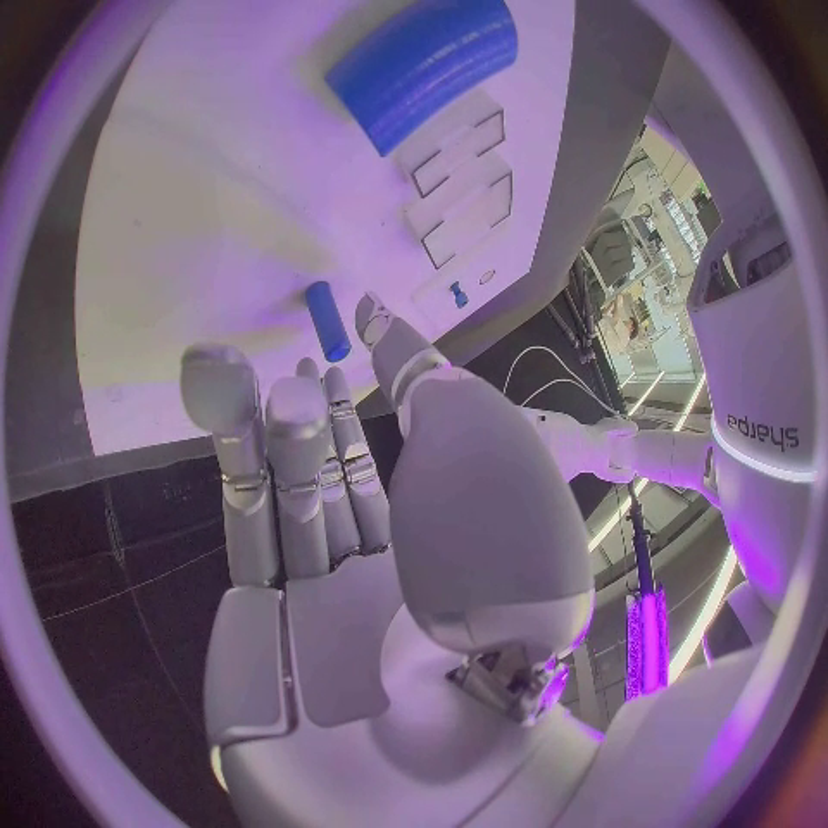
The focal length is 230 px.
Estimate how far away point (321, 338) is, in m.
0.12
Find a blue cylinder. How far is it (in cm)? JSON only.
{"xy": [326, 318], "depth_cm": 12.3}
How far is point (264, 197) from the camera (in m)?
0.07
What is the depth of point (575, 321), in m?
0.67
